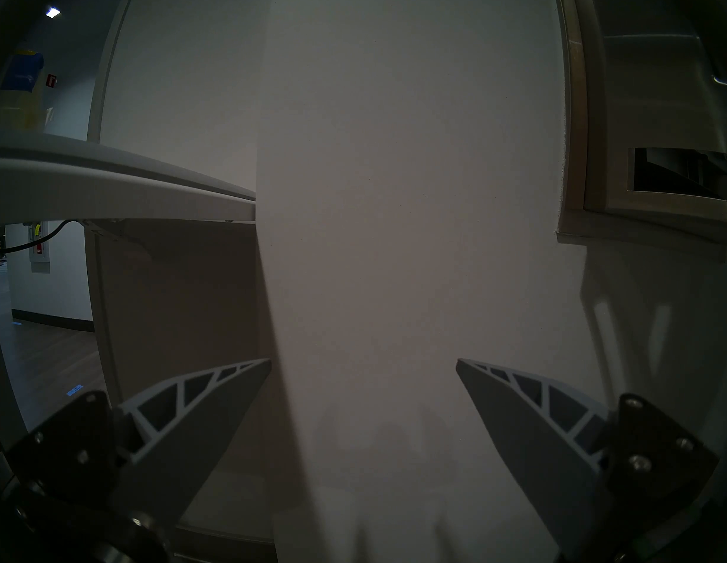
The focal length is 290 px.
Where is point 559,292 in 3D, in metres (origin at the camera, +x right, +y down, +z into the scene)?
(0.197, 0.011, 0.272)

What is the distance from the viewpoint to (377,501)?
310 mm

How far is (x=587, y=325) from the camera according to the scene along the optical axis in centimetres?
28.0

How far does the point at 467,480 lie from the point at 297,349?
255 mm

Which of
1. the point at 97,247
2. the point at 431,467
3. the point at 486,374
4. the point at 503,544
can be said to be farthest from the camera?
the point at 97,247

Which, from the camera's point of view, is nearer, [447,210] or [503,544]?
[447,210]

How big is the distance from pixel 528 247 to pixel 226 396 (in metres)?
0.276

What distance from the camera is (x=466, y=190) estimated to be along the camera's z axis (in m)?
0.250

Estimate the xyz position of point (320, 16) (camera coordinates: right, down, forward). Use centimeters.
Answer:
(-3.7, -23.2, 21.5)

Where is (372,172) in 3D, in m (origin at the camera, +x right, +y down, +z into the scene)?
(0.008, -0.094, 0.245)

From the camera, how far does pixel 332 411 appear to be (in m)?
0.285

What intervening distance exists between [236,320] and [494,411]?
0.392m

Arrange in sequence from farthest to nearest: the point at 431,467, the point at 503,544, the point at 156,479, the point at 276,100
the point at 503,544 → the point at 431,467 → the point at 276,100 → the point at 156,479

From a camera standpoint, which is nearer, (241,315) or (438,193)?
(438,193)

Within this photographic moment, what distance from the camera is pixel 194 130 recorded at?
0.680 metres

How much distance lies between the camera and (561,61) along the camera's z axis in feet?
0.741

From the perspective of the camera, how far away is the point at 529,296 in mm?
272

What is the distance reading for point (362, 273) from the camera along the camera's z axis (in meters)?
0.261

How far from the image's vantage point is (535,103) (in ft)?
0.774

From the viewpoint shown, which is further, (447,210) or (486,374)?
(447,210)

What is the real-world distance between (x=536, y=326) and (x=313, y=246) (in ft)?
0.766

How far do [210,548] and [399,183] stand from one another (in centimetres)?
108.4

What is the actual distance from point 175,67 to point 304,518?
39.83 inches
